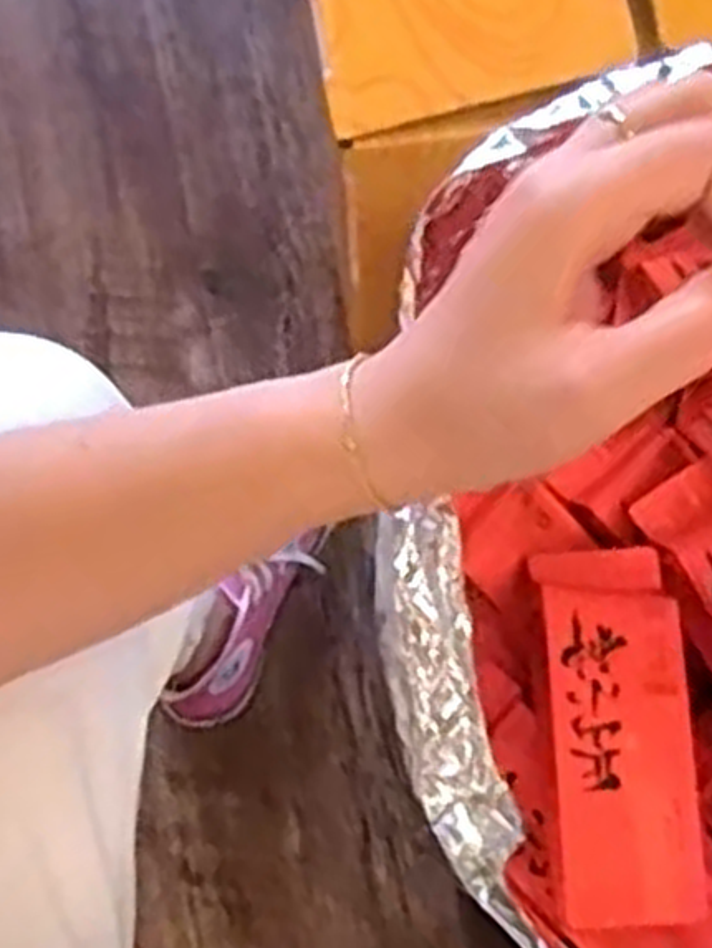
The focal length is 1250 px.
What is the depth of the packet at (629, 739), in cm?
46.2
